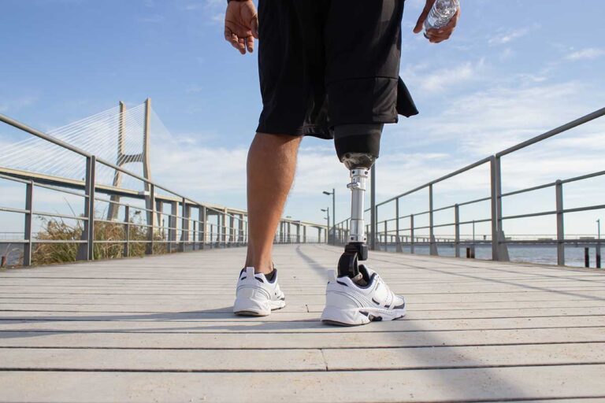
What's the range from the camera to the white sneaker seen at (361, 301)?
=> I'd say 6.5 feet.
